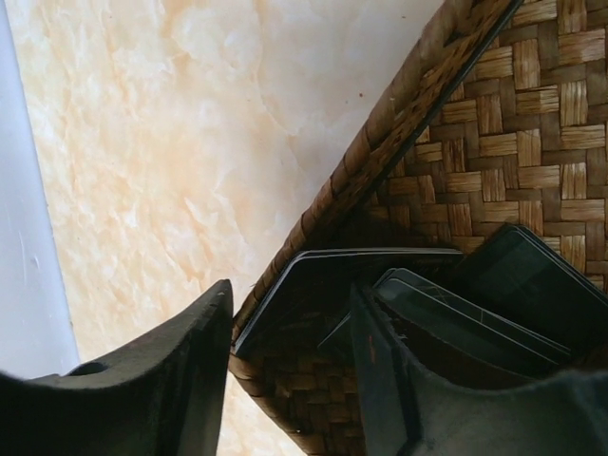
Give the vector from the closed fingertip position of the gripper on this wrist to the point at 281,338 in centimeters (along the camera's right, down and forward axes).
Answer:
(-0.5, 2.2, 1.1)

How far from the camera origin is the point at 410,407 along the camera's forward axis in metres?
0.070

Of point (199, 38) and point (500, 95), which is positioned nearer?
point (500, 95)

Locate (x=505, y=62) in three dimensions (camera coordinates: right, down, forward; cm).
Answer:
(7.0, -5.7, 14.1)

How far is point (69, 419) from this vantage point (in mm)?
46

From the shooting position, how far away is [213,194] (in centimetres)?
23.7

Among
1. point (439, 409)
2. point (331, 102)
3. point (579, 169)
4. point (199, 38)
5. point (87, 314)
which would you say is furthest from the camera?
point (87, 314)

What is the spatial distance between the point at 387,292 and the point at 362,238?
0.123 ft

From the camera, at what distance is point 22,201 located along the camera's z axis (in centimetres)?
34.5

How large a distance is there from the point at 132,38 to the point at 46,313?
30.4cm

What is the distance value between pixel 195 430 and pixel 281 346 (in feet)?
0.253

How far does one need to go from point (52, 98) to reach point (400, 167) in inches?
9.86

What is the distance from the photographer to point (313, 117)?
0.614 ft

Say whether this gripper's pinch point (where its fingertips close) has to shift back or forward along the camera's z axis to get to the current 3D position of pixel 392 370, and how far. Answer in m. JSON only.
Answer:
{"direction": "back", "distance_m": 0.066}

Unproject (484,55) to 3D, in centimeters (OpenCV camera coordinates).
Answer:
(6.3, -6.0, 14.2)

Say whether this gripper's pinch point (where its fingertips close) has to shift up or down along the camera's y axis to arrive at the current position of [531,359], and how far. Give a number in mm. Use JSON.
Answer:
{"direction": "down", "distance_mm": 30}

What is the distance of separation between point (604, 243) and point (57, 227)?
37.2 centimetres

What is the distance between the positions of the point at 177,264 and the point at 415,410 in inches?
9.28

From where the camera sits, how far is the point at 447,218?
0.171 m

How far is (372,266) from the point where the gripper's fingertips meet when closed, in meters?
0.030

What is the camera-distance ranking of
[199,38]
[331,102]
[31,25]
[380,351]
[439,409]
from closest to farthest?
[439,409], [380,351], [331,102], [199,38], [31,25]

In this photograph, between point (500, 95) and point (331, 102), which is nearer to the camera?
point (500, 95)

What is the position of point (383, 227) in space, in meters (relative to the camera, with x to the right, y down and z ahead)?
(0.036, 0.000, 0.187)

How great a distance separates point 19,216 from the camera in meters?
0.348

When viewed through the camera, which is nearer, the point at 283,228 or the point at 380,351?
the point at 380,351

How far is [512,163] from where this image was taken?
0.497ft

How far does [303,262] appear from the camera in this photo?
0.419 ft
